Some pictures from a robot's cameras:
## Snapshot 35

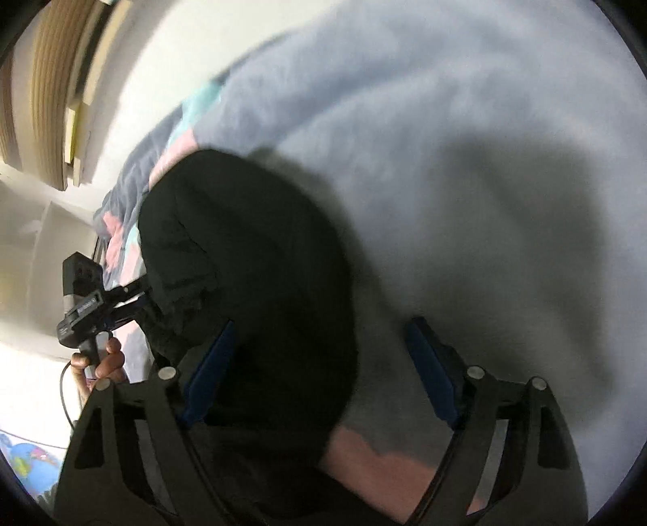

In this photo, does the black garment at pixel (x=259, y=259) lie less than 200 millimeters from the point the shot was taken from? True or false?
true
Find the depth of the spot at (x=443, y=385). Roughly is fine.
It's 68 millimeters away.
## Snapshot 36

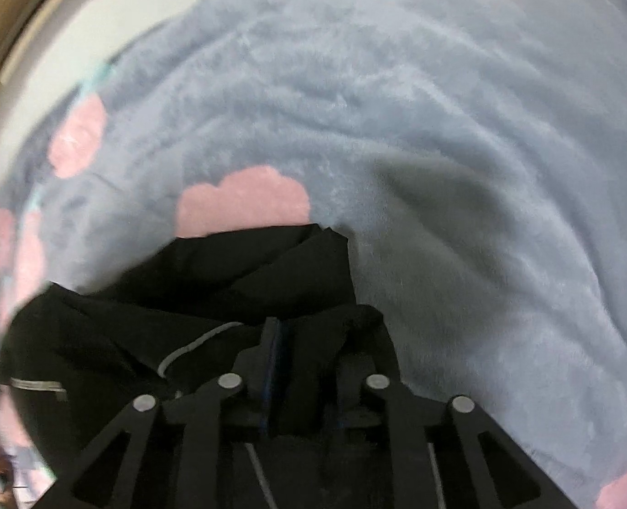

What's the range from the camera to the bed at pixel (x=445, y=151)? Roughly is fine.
About 172 millimeters.
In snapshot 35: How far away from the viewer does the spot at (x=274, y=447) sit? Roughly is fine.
Maybe 105 millimeters.
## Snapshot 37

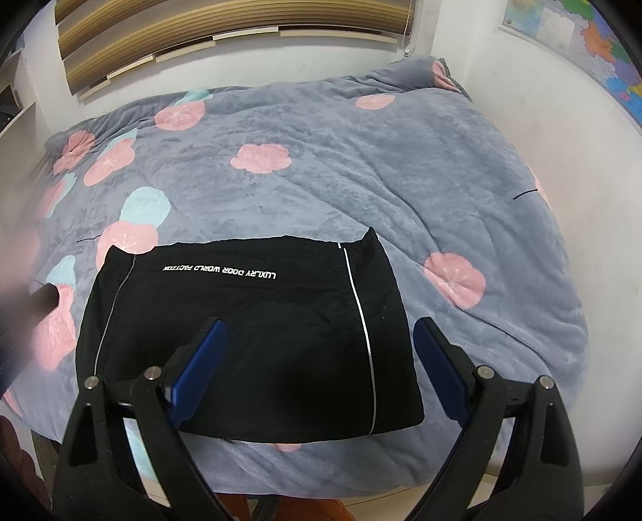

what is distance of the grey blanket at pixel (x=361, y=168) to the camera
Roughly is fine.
About 509 millimeters from the camera.
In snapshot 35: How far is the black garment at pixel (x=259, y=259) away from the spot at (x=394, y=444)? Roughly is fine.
Best guess: 119 millimeters.
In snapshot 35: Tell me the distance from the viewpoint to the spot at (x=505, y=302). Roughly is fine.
That's 74 millimeters.
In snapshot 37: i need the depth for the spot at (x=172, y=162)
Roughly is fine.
Roughly 529 millimeters from the viewpoint.
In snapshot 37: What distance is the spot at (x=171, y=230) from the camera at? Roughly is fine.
Somewhere near 439 millimeters.
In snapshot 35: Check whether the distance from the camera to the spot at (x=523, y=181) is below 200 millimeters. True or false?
true
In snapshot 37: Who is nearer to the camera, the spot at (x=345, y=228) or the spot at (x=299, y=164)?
That would be the spot at (x=345, y=228).
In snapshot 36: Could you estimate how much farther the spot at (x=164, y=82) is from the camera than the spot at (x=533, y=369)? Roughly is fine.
by 174 millimeters
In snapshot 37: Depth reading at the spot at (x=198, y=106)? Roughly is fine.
The camera is 625 millimeters from the spot at (x=198, y=106).
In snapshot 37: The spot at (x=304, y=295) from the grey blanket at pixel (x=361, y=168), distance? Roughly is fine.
Estimated: 320 millimeters.
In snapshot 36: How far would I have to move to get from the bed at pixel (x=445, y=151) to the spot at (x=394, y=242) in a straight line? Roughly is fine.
roughly 75 millimeters
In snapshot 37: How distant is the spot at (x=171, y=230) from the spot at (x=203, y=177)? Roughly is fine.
About 153 millimeters apart.
